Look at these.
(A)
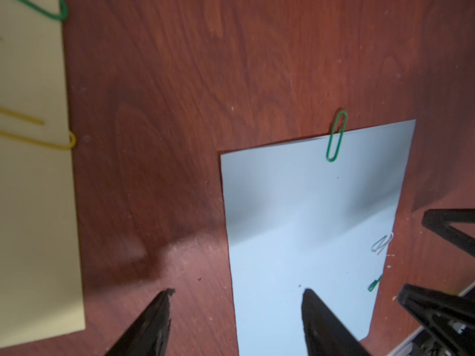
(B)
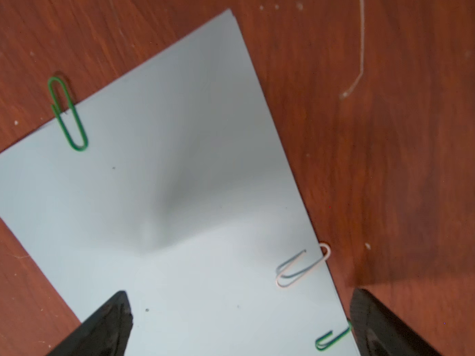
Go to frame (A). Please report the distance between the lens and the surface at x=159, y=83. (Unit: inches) 3.2 in
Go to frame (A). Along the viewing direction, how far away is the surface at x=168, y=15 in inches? 3.0 in
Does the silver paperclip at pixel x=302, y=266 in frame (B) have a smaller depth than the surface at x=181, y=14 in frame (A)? no
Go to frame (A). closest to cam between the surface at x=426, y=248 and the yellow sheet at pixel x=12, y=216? the yellow sheet at pixel x=12, y=216
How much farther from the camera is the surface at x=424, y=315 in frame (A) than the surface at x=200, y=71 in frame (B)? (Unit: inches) 1.7 in
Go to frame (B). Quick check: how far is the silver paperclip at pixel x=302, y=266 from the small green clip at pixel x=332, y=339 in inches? 1.8 in
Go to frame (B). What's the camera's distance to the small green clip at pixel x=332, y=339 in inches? 4.6 in
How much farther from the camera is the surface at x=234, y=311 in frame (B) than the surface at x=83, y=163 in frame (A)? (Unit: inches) 1.6 in
